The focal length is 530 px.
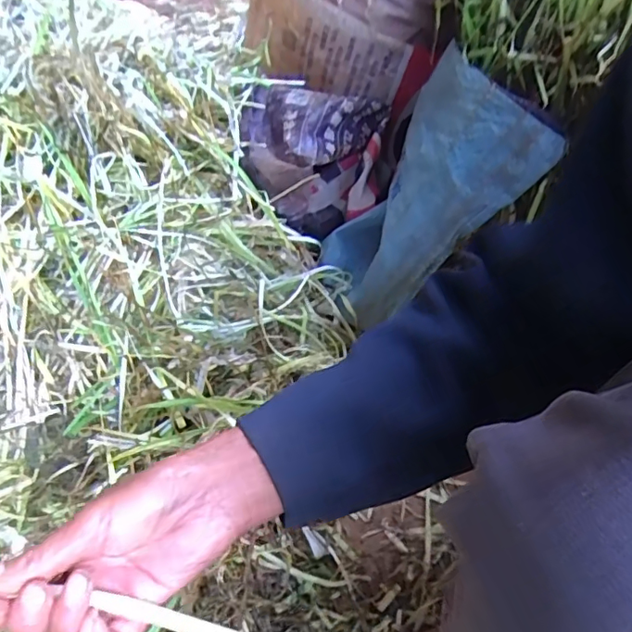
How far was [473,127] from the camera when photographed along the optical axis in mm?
564

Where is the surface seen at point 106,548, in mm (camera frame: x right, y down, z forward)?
(-107, 118, 269)

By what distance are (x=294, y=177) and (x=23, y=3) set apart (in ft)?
3.163

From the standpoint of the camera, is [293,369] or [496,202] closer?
[496,202]

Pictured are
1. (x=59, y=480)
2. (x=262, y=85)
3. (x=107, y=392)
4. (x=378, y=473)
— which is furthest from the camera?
(x=262, y=85)

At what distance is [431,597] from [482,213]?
40.4cm

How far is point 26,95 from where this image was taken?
2.575ft

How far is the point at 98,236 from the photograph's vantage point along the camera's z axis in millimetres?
706

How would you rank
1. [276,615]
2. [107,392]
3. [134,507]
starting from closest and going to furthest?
1. [134,507]
2. [276,615]
3. [107,392]

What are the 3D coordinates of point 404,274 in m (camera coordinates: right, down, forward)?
(0.110, -0.051, 0.656)

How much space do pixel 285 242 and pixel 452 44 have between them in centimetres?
33.0

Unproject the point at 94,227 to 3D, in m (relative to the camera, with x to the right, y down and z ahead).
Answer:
(-0.293, -0.117, 0.702)

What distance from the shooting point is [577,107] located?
499 millimetres

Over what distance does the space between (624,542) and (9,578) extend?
276mm

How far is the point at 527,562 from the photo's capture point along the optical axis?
0.345 feet

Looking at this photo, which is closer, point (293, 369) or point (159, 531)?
point (159, 531)

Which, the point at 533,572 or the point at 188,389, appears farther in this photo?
the point at 188,389

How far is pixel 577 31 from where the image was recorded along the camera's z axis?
0.482m

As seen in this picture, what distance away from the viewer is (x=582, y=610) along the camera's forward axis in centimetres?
9.3

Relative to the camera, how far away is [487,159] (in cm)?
55.4

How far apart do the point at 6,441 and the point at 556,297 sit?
2.089 ft

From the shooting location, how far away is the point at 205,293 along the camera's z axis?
2.445 feet

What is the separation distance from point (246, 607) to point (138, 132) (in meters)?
0.574
